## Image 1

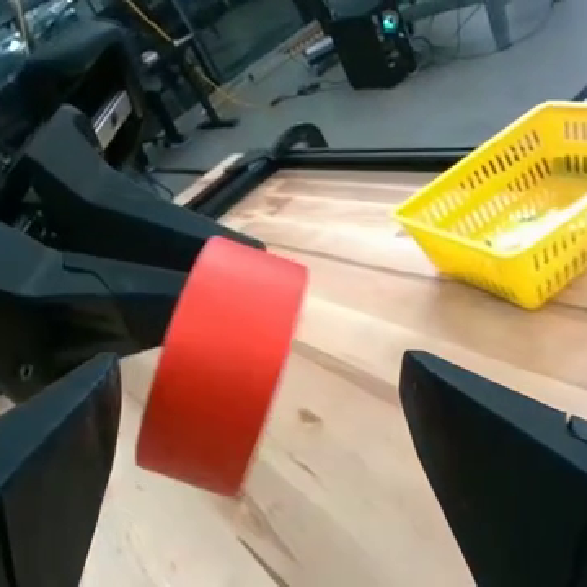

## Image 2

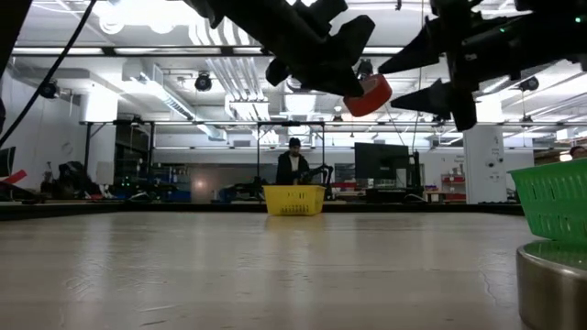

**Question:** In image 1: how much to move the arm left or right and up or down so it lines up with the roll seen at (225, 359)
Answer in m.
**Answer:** Slide 0.010 m left and 0.010 m up.

